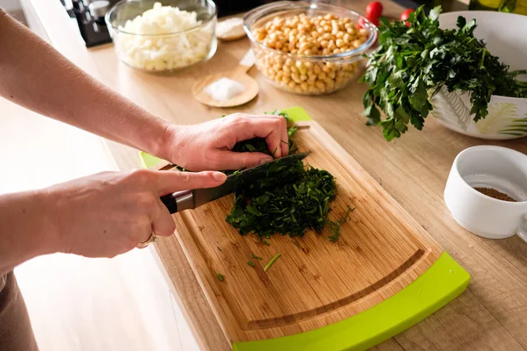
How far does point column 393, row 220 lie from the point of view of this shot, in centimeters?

I'd say 74.6 cm.

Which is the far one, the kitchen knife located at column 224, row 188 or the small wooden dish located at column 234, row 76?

The small wooden dish is the farther one.

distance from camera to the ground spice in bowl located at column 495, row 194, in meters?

I'd say 0.736 m.

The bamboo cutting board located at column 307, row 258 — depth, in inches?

The bamboo cutting board located at column 307, row 258 sits about 28.2 in away.

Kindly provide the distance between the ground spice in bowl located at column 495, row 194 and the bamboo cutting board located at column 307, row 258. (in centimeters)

That's roughly 20.8 cm.

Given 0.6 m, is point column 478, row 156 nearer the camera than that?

No

